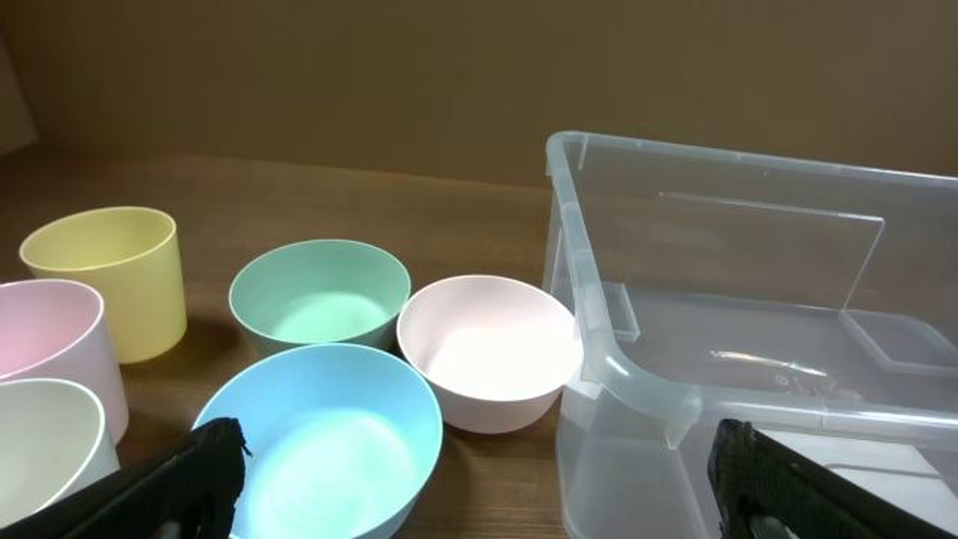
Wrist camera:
the way the round pale green bowl at [321, 292] has to move sideways to be horizontally centred in the shot: right.
The way the light blue bowl at [334, 406] must go, vertically in the frame, to land at the round pale green bowl at [321, 292] is up.
The correct sideways move for the gripper to line up with the light blue bowl at [334, 406] is to the left.
Carrying the container at [490, 345] to the light blue bowl at [334, 406] means a horizontal move to the left in the frame.
